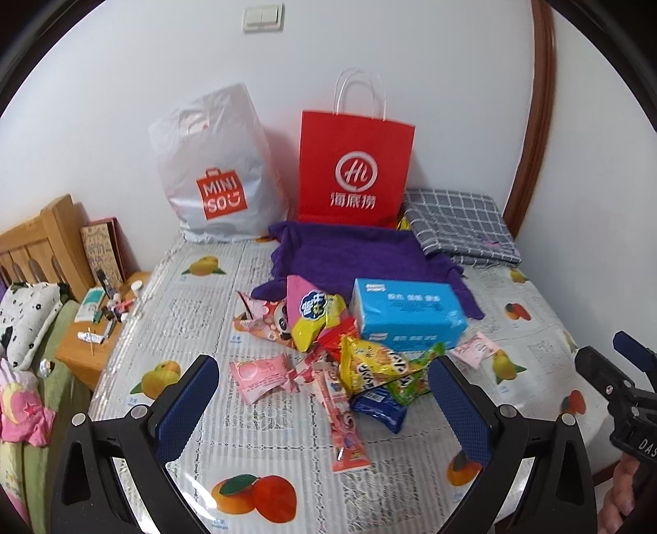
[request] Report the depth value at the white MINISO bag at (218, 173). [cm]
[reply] 40.4 cm, roughly.
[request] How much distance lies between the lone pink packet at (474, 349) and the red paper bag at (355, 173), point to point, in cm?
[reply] Best guess: 39.0 cm.
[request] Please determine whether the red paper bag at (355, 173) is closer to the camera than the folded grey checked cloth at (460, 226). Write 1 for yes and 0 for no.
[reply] 1
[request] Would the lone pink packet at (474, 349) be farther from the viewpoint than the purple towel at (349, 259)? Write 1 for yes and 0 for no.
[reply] 0
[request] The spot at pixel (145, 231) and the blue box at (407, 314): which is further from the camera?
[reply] The spot at pixel (145, 231) is further.
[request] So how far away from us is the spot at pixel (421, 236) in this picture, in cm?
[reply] 50.2 cm, roughly.
